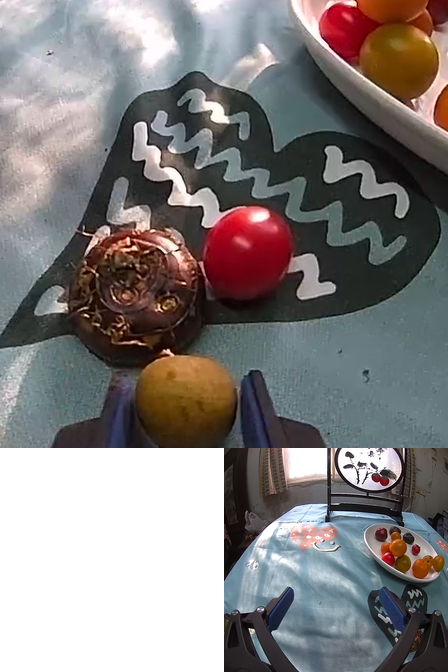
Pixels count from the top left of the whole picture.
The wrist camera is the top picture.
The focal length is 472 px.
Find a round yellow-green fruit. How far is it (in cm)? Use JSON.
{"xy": [187, 405], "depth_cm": 11.1}
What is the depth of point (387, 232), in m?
0.17
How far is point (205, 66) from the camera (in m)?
0.23
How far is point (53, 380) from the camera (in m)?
0.14
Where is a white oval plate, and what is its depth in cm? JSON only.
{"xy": [424, 142], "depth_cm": 15.8}
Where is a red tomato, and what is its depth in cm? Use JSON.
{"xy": [245, 252], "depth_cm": 14.0}
